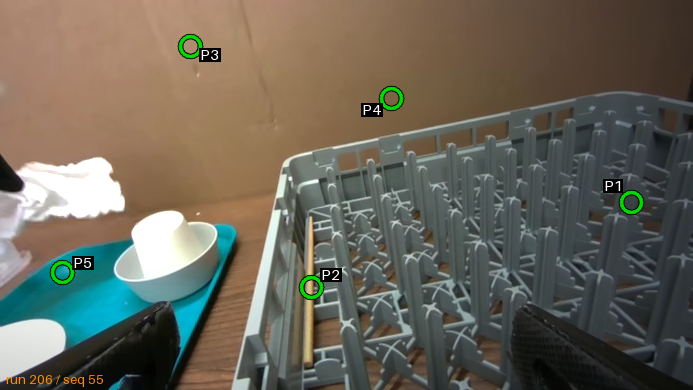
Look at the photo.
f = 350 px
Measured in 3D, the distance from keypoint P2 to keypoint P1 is 31 cm.
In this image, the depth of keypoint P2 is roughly 36 cm.
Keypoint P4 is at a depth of 57 cm.
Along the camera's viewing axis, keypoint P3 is 54 cm out.
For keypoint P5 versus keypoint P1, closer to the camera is keypoint P1.
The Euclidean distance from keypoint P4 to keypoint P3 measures 33 cm.
